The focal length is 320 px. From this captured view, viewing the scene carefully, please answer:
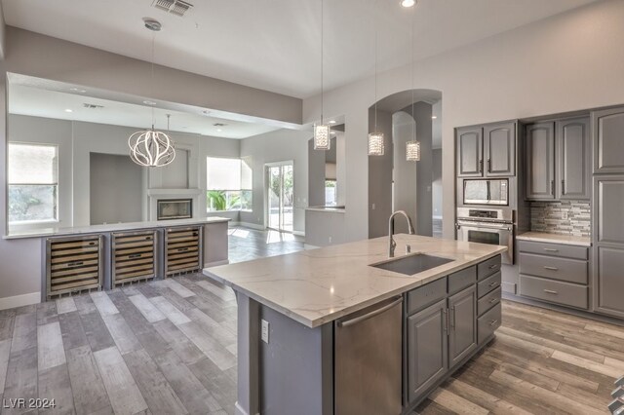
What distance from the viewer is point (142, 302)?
408 centimetres

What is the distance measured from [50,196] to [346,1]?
29.5 feet

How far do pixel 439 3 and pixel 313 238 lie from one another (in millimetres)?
4973

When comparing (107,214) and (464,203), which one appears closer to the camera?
(464,203)

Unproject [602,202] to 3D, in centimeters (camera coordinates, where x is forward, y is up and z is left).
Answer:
(330, 6, -298)

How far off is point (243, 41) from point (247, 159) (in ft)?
25.8

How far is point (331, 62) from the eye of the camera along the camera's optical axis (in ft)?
16.1

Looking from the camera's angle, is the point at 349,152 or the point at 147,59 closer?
the point at 147,59

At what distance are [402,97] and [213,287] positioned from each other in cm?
426

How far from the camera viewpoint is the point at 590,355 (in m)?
2.75

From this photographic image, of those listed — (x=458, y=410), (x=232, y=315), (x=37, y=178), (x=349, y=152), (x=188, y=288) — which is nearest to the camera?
(x=458, y=410)

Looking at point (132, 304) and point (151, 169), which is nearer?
point (132, 304)

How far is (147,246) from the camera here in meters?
4.96

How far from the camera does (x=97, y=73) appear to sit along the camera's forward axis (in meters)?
4.34

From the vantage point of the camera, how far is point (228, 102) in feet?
18.7

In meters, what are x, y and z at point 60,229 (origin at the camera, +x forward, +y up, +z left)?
(4.50, -0.31, 3.51)

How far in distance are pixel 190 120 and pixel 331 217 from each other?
4779mm

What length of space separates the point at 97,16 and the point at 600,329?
6279 millimetres

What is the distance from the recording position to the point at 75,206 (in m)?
8.49

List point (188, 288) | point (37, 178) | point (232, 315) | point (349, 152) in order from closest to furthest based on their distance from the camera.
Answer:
point (232, 315)
point (188, 288)
point (349, 152)
point (37, 178)

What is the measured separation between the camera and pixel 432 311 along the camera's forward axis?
2078 mm

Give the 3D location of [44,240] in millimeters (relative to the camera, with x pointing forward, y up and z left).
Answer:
(4078, -415, 3398)

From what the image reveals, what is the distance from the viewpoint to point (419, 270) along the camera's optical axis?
2.78 meters
